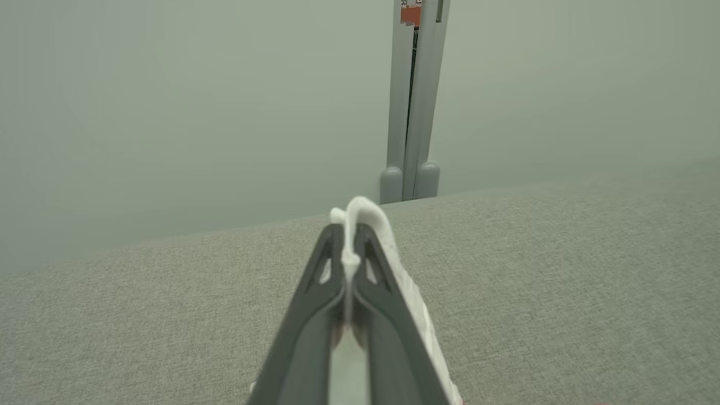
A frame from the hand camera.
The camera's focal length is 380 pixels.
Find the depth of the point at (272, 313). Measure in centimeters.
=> 24.2 centimeters
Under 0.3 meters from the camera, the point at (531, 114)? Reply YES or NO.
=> NO
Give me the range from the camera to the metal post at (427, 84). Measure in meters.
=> 0.589 meters
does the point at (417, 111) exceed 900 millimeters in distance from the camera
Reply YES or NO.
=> NO
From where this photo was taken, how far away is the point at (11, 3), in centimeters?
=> 40.1 centimeters
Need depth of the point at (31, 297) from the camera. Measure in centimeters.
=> 26.0 centimeters
